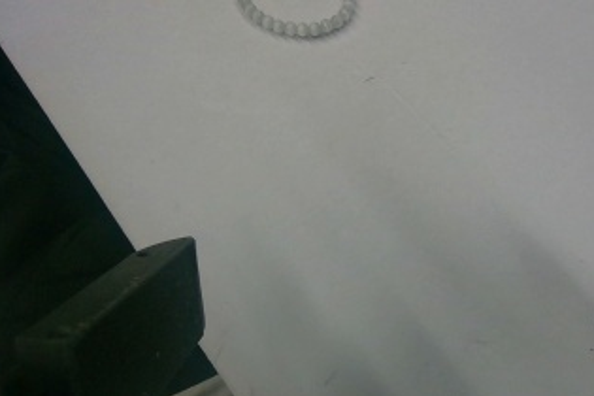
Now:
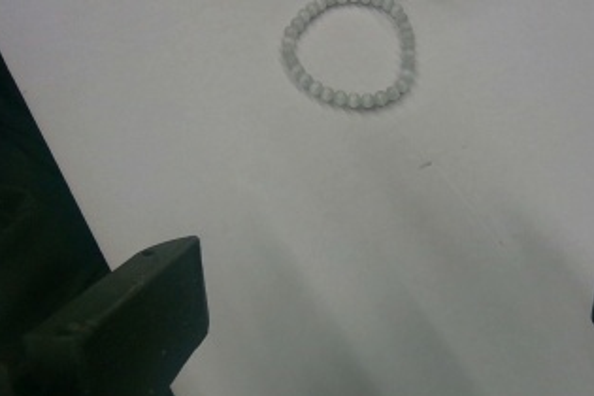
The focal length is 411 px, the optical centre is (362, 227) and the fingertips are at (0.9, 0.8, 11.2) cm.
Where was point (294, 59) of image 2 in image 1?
[247, 0]
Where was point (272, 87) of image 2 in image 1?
[228, 25]
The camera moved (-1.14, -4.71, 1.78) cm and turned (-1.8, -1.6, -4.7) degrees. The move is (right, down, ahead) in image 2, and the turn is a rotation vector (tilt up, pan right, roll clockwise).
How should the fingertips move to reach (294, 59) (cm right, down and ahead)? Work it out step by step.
Match in image 1: (247, 0)
Lens distortion: small
Corrected for the turn = (247, 0) rotated by (1.8, 1.6, 4.7) degrees = (277, -24)
Parallax in y = -24 − 59 = -83 px
Pixels from centre = -24 − 227 = -251 px
Depth = (focal length × move down − pixels from centre × move ahead) / parallax = (411 × (-4.71) − (-251) × 1.78) / (-83) = (-1935.81 − (-446.78)) / (-83) = -1489.03 / (-83) = 17.9 cm
Right of the camera = (x − centre x) × depth / focal length = (294 − 362) × 17.9 / 411 = -3.0 cm
Down from the camera = (y − centre y) × depth / focal length = (59 − 227) × 17.9 / 411 = -7.3 cm
From the fingertips = (right, down, depth) − fingertips = (-3.0, -7.3, 17.9) − (0.9, 0.8, 11.2) = (-3.9, -8.1, 6.7) cm
Between the fingers? no
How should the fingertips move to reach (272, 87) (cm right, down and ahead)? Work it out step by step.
Match in image 1: (228, 25)
Lens distortion: small
Corrected for the turn = (228, 25) rotated by (1.8, 1.6, 4.7) degrees = (256, 0)
Parallax in y = 0 − 87 = -87 px
Pixels from centre = 0 − 227 = -227 px
Depth = (focal length × move down − pixels from centre × move ahead) / parallax = (411 × (-4.71) − (-227) × 1.78) / (-87) = (-1935.81 − (-404.06)) / (-87) = -1531.75 / (-87) = 17.6 cm
Right of the camera = (x − centre x) × depth / focal length = (272 − 362) × 17.6 / 411 = -3.9 cm
Down from the camera = (y − centre y) × depth / focal length = (87 − 227) × 17.6 / 411 = -6.0 cm
From the fingertips = (right, down, depth) − fingertips = (-3.9, -6.0, 17.6) − (0.9, 0.8, 11.2) = (-4.8, -6.8, 6.4) cm
Between the fingers? no
